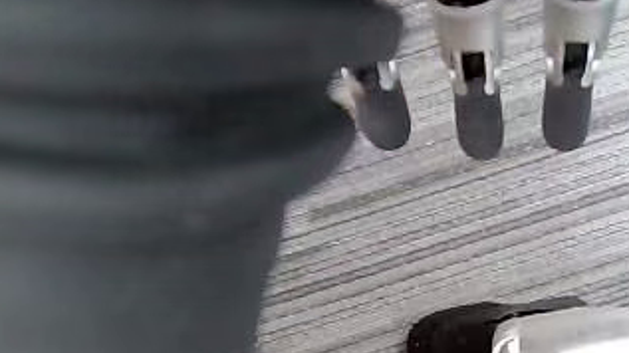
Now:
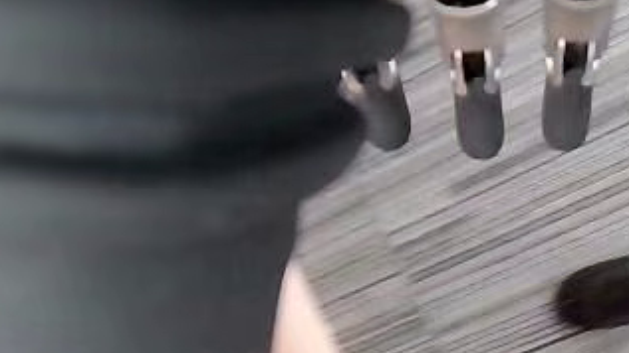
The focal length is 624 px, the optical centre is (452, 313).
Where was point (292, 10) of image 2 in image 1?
on the gripper
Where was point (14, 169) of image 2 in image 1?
on the gripper
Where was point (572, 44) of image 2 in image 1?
on the gripper
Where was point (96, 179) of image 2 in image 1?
on the gripper
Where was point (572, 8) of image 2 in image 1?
on the gripper
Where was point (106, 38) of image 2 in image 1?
on the gripper
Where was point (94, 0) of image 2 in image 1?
on the gripper
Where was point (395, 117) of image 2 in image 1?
on the gripper
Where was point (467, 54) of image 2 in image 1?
on the gripper
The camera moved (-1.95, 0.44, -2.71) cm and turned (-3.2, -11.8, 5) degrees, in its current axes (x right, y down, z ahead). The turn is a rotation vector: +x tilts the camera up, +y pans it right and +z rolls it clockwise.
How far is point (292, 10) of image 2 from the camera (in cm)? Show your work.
In image 1: it moves with the camera, so can't triangulate
Depth ≈ 4.9 cm
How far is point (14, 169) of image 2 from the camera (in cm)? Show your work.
In image 1: it moves with the camera, so can't triangulate
Depth ≈ 4.7 cm
